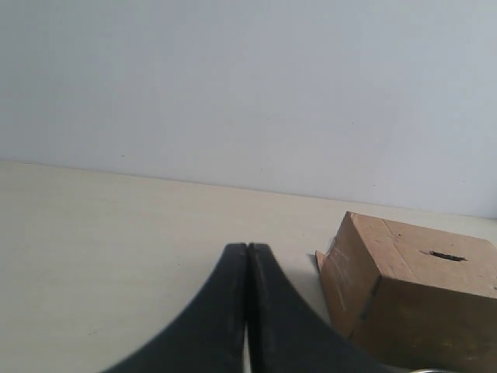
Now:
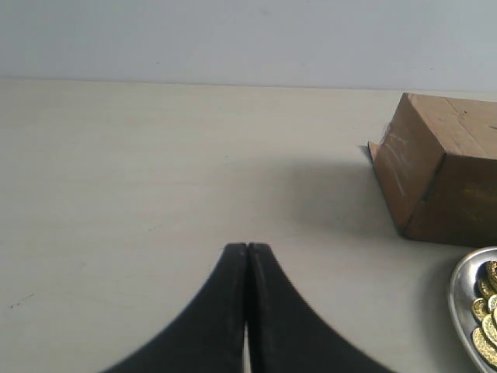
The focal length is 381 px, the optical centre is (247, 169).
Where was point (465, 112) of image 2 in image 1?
[399, 235]
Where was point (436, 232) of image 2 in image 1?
[374, 351]
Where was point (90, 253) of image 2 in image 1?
[21, 357]
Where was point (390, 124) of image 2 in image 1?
[335, 238]
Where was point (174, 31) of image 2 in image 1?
[143, 129]
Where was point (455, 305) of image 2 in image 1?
out of view
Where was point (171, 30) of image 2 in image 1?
[141, 129]
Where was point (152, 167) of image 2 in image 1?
[102, 263]
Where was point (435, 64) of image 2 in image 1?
[377, 182]
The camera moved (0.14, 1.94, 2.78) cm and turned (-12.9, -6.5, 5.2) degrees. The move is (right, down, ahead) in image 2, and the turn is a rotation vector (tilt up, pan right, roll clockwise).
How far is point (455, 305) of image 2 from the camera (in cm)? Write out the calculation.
Same point in image 1: out of view, so can't triangulate
Estimated depth ~ 32.2 cm
